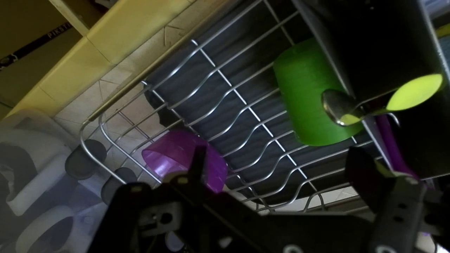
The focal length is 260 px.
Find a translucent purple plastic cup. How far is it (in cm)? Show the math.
Pixel: (177, 150)
Edges: (145, 148), (227, 167)
Apparent span = √((227 − 145)² + (167 − 148)²) = 84 px
Actual span ≈ 10.6 cm
Distance from the camera = focal length × actual span / apparent span = 260 × 10.6 / 84 = 32.8 cm
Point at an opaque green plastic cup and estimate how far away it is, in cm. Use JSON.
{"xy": [309, 95], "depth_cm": 22.9}
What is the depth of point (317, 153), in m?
0.360
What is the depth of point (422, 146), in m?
0.222
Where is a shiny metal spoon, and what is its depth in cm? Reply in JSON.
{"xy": [334, 102], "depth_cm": 14.5}
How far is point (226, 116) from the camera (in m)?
0.345
